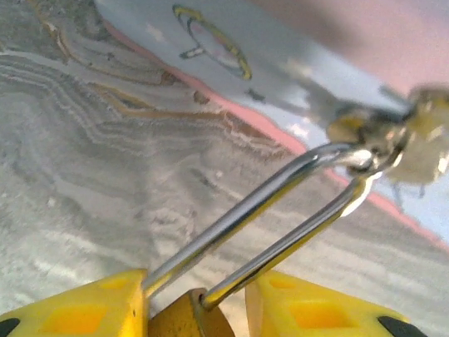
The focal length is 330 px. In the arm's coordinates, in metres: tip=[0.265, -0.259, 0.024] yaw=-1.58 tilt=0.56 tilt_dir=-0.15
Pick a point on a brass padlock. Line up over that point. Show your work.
Brass padlock: at (188, 335)
Where the gripper would land: (194, 287)
Offset right in the picture ≈ -0.003 m
Offset up in the picture ≈ -0.008 m
Picture right, in the arm's axes = (cos(yaw), sin(yaw)) = (cos(-1.58), sin(-1.58)) = (-0.009, -1.000)
Picture up, in the arm's axes = (-sin(yaw), cos(yaw)) = (1.000, -0.009)
Move = offset right × picture right + offset up × picture up = -0.003 × (-0.009, -1.000) + (-0.008) × (1.000, -0.009) = (-0.008, 0.003) m
Target = tip + move = (0.265, -0.259) + (-0.008, 0.003) = (0.257, -0.256) m
Length of the move = √((-0.008)² + 0.003²) = 0.009 m
Lined up to begin with (within 0.02 m)? 0.009 < 0.02, so yes
